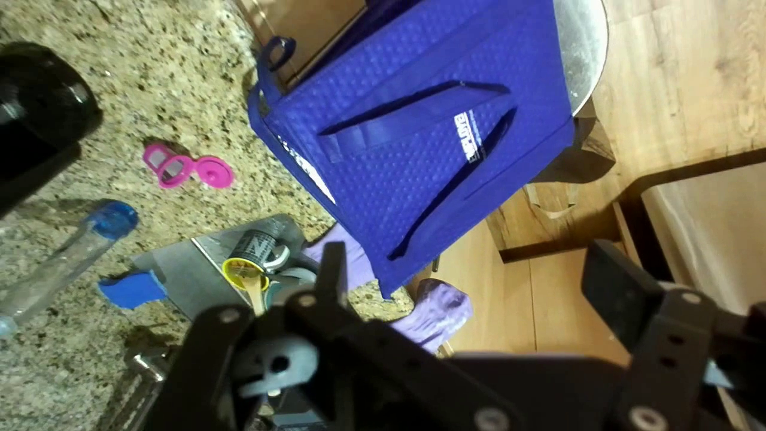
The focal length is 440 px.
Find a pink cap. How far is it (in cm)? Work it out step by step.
Position in the image: (213, 171)
Edges: (197, 162), (232, 181)
Size in the image = sqrt((232 - 197)^2 + (181 - 162)^2) = 40 px
Actual size ≈ 5.3 cm
Depth = focal length * actual size / size in the image = 440 * 5.3 / 40 = 58.3 cm
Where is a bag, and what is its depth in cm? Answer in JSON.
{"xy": [421, 124], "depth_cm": 46.7}
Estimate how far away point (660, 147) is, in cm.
128.1
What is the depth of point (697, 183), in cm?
127.1
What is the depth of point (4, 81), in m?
0.493
